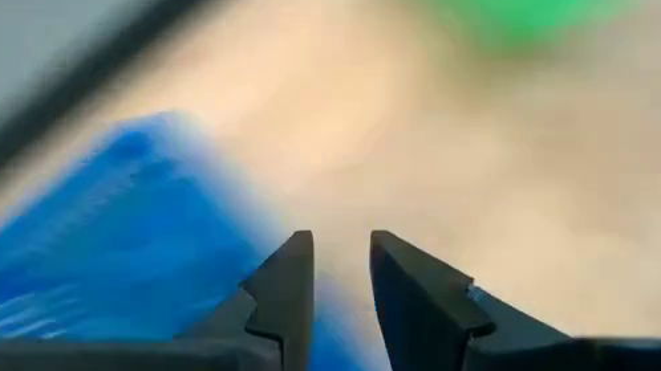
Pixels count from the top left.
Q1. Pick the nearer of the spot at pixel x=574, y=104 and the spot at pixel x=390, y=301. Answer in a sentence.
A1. When the spot at pixel x=574, y=104 and the spot at pixel x=390, y=301 are compared by distance to the camera, the closer is the spot at pixel x=390, y=301.

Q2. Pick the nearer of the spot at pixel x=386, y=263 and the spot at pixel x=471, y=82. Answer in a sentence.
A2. When the spot at pixel x=386, y=263 and the spot at pixel x=471, y=82 are compared by distance to the camera, the closer is the spot at pixel x=386, y=263.

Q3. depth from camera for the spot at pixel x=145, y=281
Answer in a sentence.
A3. The range from the camera to the spot at pixel x=145, y=281 is 214 millimeters.

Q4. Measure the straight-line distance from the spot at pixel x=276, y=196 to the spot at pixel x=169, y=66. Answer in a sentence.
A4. Taking depth into account, the spot at pixel x=276, y=196 and the spot at pixel x=169, y=66 are 99 millimeters apart.

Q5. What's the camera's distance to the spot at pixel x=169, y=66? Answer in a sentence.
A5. The z-distance from the camera to the spot at pixel x=169, y=66 is 242 millimeters.

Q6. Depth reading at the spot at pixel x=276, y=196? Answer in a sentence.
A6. In this image, the depth of the spot at pixel x=276, y=196 is roughly 232 millimeters.

